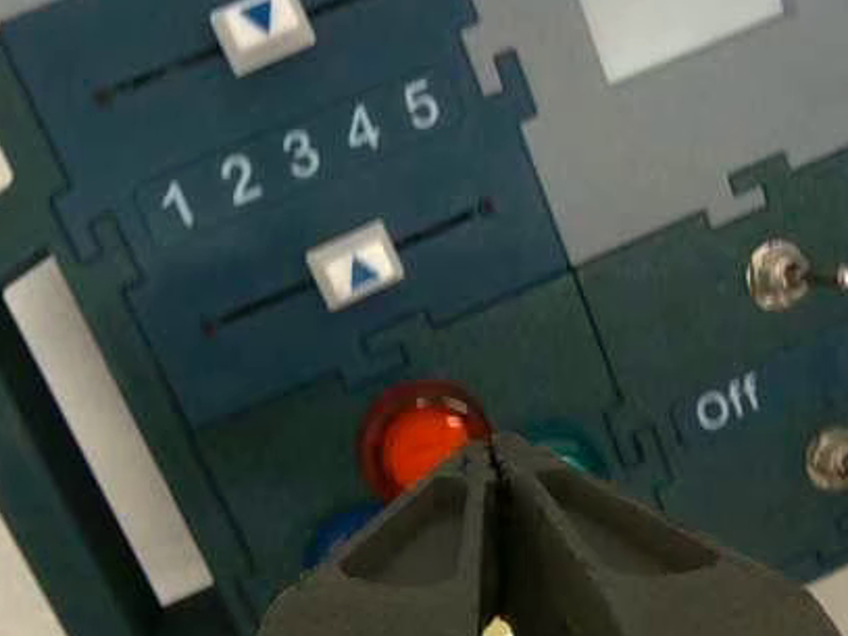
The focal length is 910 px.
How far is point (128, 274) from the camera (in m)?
0.203
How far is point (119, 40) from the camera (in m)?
0.196
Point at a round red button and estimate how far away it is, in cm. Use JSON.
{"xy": [426, 436], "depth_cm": 21.2}
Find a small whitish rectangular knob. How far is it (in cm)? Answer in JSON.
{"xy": [357, 265], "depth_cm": 20.9}
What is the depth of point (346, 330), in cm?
21.4
